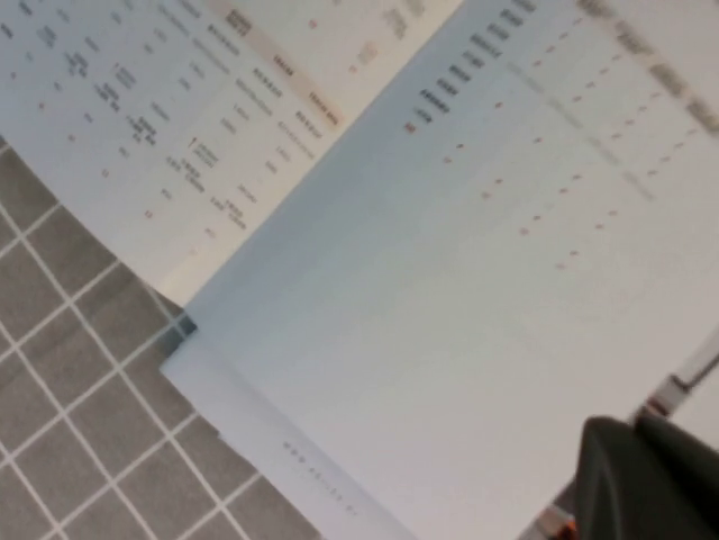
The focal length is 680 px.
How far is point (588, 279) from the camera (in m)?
0.322
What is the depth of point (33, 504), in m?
0.368
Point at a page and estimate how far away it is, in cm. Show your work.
Position in the image: (500, 281)
Edges: (380, 99), (672, 369)
Size in the image = √((672 - 380)² + (369 - 99)²) = 398 px
True size ≈ 18.8 cm
Depth = focal length · true size / size in the image = 680 · 18.8 / 398 = 32.1 cm
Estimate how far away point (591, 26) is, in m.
0.318
